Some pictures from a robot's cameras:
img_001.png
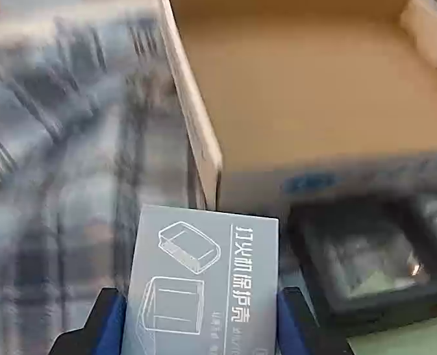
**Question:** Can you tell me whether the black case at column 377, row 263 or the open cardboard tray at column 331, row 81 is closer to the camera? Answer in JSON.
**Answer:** {"result": "black case"}

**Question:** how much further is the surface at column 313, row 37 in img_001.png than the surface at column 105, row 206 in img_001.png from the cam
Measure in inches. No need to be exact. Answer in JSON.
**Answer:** {"result_in": 5}

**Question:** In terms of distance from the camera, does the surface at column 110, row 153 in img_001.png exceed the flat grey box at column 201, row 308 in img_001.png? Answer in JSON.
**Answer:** {"result": true}

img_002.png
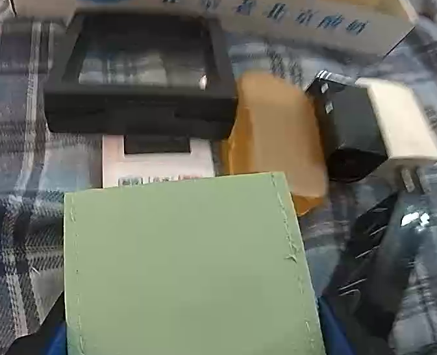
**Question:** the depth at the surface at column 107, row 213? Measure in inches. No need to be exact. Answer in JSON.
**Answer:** {"result_in": 4}

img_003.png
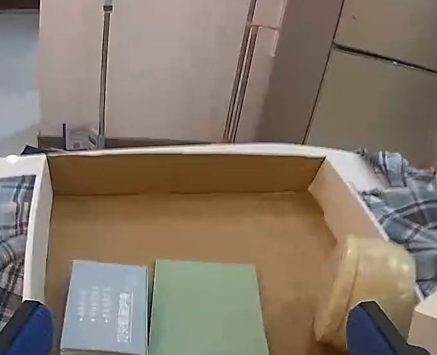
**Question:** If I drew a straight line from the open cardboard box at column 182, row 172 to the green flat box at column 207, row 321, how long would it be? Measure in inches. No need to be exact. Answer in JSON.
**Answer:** {"result_in": 5}

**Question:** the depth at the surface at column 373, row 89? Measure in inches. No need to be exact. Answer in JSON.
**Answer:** {"result_in": 47}

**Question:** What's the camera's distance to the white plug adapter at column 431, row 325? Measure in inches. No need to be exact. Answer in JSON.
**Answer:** {"result_in": 6}

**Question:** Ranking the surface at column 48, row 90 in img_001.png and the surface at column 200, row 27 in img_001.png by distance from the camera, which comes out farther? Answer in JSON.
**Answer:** {"result": "surface at column 200, row 27 in img_001.png"}

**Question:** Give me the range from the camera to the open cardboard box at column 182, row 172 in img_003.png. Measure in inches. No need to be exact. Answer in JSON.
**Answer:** {"result_in": 12}

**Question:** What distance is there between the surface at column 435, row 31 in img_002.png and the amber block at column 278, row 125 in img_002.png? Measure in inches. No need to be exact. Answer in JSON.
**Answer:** {"result_in": 8}

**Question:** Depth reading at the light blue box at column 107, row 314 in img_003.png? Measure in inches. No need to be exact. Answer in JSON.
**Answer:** {"result_in": 8}

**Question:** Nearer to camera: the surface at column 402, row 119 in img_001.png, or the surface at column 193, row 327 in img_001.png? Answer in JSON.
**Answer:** {"result": "surface at column 193, row 327 in img_001.png"}

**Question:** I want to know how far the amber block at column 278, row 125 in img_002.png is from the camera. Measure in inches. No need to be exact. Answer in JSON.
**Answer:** {"result_in": 6}

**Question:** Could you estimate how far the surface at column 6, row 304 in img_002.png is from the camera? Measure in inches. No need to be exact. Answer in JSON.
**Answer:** {"result_in": 5}

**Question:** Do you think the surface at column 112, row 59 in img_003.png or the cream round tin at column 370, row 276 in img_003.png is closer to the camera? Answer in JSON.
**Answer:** {"result": "cream round tin at column 370, row 276 in img_003.png"}

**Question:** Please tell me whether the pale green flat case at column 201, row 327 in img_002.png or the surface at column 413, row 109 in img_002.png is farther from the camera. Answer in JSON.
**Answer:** {"result": "surface at column 413, row 109 in img_002.png"}

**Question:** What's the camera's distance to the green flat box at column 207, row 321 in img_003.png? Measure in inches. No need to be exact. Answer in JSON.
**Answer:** {"result_in": 9}

